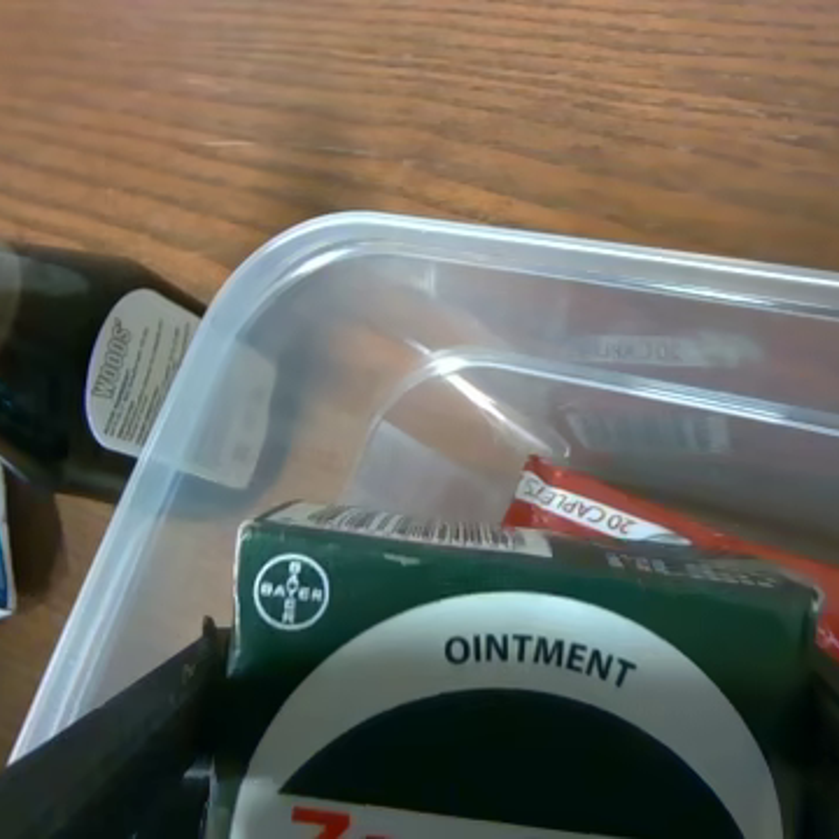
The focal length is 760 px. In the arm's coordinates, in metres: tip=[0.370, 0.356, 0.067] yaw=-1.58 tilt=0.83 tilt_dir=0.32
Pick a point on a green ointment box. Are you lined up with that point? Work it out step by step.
Green ointment box: pixel (502, 684)
Spot straight below the gripper: (506, 693)
Gap right in the image ≈ 0.007 m
Gap up in the image ≈ 0.001 m
Image right, in the arm's axes = (cos(yaw), sin(yaw)) = (cos(-1.58), sin(-1.58)) = (-0.009, -1.000)
Image up, in the arm's axes = (-sin(yaw), cos(yaw)) = (1.000, -0.009)
Move = gap right × image right + gap up × image up = 0.007 × (-0.009, -1.000) + 0.001 × (1.000, -0.009) = (0.001, -0.007) m
Goal = tip + move = (0.370, 0.356) + (0.001, -0.007) = (0.371, 0.349) m
Length of the move = √(0.001² + (-0.007)²) = 0.007 m
Lined up (within 0.02 m)? 0.007 < 0.02, so yes
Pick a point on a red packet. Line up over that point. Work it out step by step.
Red packet: pixel (565, 502)
Spot straight below the gripper: (506, 693)
Gap right in the image ≈ -0.001 m
Gap up in the image ≈ 0.032 m
Image right, in the arm's axes = (cos(yaw), sin(yaw)) = (cos(-1.58), sin(-1.58)) = (-0.009, -1.000)
Image up, in the arm's axes = (-sin(yaw), cos(yaw)) = (1.000, -0.009)
Move = gap right × image right + gap up × image up = -0.001 × (-0.009, -1.000) + 0.032 × (1.000, -0.009) = (0.032, 0.001) m
Goal = tip + move = (0.370, 0.356) + (0.032, 0.001) = (0.402, 0.357) m
Length of the move = √(0.032² + 0.001²) = 0.032 m
Lined up before the move (within 0.02 m)? 0.032 ≥ 0.02, so no
